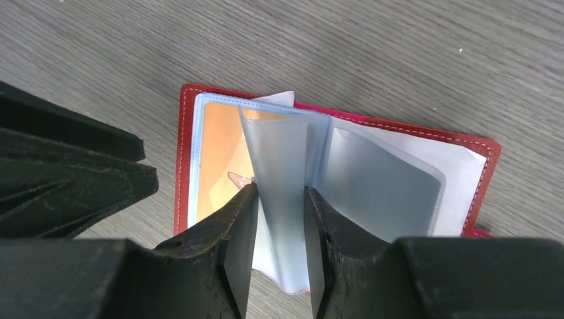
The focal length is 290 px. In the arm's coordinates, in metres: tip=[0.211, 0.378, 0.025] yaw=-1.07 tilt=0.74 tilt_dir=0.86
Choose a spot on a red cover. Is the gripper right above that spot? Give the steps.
Red cover: pixel (482, 145)
Spot straight below the gripper: (277, 193)
Offset right in the picture ≈ 0.093 m
Offset up in the picture ≈ 0.028 m
Picture right, in the arm's axes = (cos(yaw), sin(yaw)) = (cos(-1.07), sin(-1.07)) = (0.480, -0.877)
Picture up, in the arm's axes = (-sin(yaw), cos(yaw)) = (0.877, 0.480)
Move = offset right × picture right + offset up × picture up = 0.093 × (0.480, -0.877) + 0.028 × (0.877, 0.480) = (0.069, -0.068) m
Goal = tip + move = (0.211, 0.378) + (0.069, -0.068) = (0.280, 0.310) m
Length of the move = √(0.069² + (-0.068)²) = 0.097 m
Lined up (within 0.02 m)? 0.097 ≥ 0.02, so no
